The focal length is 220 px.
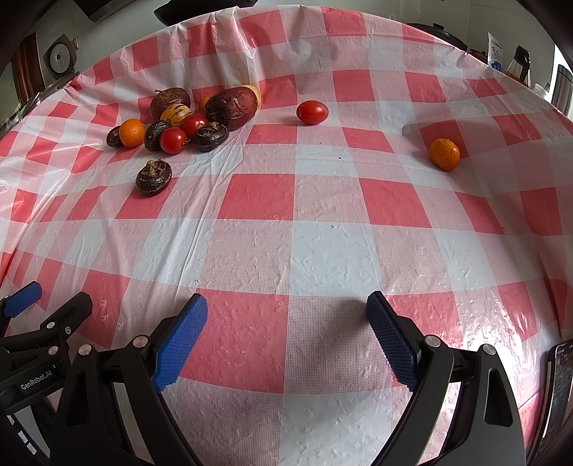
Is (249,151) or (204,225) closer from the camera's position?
(204,225)

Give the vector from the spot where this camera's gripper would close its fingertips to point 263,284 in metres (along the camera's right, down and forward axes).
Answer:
(-0.016, -0.009, 0.000)

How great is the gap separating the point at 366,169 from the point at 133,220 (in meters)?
0.224

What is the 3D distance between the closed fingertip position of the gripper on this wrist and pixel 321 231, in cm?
5.2

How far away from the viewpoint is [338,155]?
8.41 inches

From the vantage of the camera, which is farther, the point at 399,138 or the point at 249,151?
the point at 399,138

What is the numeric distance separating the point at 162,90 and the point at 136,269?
0.290 m

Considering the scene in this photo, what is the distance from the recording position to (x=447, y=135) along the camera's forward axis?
0.669 feet

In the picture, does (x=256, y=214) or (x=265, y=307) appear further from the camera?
(x=256, y=214)

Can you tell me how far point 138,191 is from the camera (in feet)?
0.619

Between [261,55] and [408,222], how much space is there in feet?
0.969

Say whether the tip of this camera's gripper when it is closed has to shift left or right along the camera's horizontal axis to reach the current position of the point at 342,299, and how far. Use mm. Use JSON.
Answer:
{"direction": "right", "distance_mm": 30}

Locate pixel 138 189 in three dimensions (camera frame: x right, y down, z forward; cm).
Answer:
(-16.0, -5.2, 19.1)

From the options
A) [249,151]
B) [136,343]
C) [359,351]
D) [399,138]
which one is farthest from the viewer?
[399,138]

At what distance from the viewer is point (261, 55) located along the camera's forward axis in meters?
0.237

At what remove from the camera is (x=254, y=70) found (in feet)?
0.831

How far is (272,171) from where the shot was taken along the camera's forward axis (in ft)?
0.643

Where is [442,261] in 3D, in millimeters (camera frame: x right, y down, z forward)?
(116, 17, 136)

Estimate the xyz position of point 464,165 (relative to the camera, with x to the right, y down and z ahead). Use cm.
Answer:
(21.9, -9.0, 19.8)

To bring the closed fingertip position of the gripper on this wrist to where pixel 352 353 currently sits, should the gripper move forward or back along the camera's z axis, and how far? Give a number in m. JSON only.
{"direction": "back", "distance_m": 0.026}

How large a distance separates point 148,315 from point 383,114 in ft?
1.146

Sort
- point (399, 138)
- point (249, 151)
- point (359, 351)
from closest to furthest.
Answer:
1. point (359, 351)
2. point (249, 151)
3. point (399, 138)

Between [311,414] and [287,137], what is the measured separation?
0.838ft

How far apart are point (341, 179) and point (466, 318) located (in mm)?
154

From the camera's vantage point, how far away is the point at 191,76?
0.255m

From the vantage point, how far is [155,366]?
5.8 cm

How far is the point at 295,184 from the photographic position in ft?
0.607
